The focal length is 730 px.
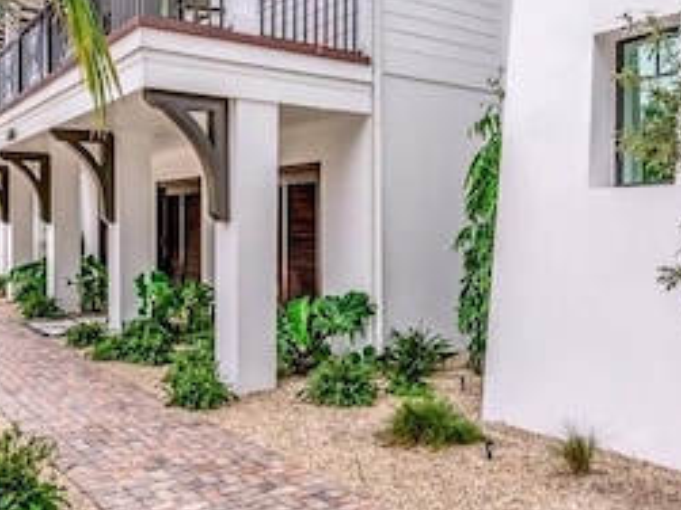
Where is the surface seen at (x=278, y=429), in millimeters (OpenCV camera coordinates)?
(-551, 1522, 6426)

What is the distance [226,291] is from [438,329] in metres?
3.01

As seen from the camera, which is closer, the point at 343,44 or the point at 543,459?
the point at 543,459

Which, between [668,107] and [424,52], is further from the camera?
[424,52]

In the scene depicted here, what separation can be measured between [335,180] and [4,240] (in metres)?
13.0

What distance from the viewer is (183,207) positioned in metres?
12.6

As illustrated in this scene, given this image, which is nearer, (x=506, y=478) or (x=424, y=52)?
(x=506, y=478)

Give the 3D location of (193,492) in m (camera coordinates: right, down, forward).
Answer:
(-0.99, 1.59, 4.96)

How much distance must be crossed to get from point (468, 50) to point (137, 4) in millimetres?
4203

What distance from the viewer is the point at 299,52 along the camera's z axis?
25.0 feet

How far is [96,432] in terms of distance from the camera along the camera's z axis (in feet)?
20.6

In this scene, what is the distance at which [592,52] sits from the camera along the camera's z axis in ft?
19.0

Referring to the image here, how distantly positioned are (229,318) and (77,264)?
23.3 feet

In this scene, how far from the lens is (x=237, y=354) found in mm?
7440

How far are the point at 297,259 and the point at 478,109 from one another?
10.2ft

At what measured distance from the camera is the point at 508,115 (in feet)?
21.2

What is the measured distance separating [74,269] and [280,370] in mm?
6777

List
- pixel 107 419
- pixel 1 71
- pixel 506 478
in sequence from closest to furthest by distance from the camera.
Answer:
pixel 506 478
pixel 107 419
pixel 1 71

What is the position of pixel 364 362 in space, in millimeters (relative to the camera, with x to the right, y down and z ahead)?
(272, 1196, 8273)

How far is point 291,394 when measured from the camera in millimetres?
7573

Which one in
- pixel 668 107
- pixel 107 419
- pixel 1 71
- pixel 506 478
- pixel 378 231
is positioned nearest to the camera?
pixel 668 107

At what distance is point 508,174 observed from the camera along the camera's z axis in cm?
645

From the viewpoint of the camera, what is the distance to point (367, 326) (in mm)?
8603
